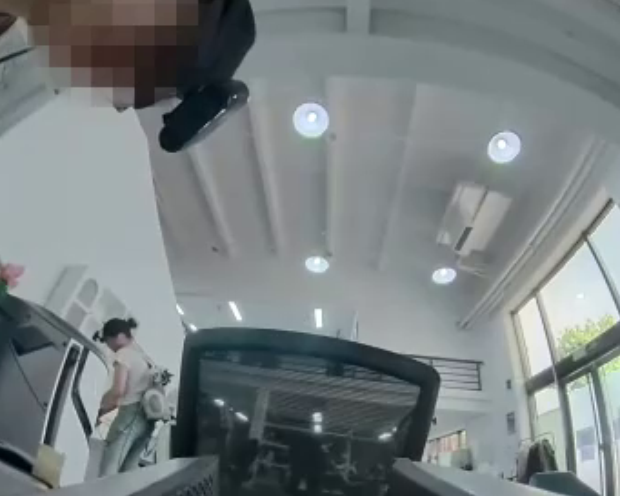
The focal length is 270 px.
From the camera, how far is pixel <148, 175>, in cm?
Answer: 312.5 cm
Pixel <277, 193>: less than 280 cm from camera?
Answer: no
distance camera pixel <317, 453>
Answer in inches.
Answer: 14.7 in
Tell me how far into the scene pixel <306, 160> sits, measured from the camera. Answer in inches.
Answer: 203.0 in
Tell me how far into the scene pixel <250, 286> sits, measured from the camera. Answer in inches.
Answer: 258.2 in
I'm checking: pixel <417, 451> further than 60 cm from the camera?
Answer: no
